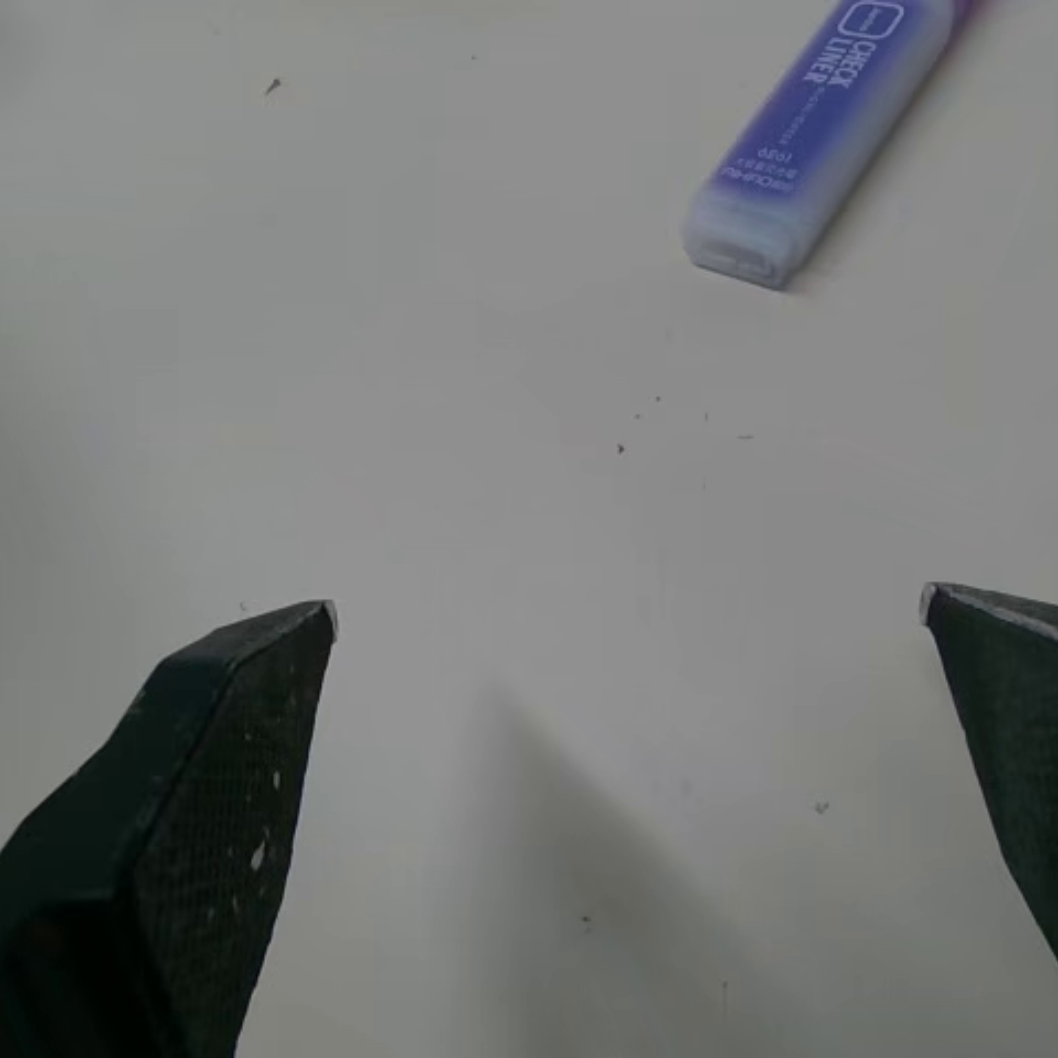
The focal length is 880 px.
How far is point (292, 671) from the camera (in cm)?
8.9
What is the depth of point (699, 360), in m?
0.176
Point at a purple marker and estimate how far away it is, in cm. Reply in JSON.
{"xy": [763, 210], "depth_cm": 17.1}
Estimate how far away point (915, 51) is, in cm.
18.4
